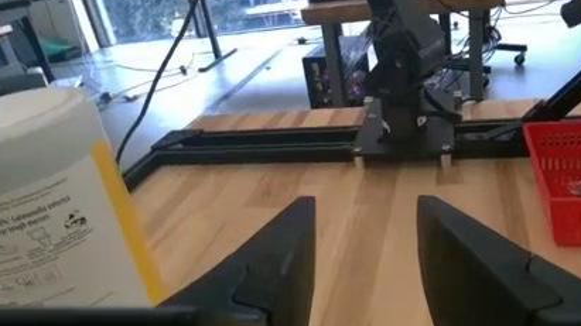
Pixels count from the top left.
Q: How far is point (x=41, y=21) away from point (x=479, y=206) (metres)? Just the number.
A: 5.305
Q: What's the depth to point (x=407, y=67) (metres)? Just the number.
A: 0.508
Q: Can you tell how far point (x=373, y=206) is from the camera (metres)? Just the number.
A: 0.498
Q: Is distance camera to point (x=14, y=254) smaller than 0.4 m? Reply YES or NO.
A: YES
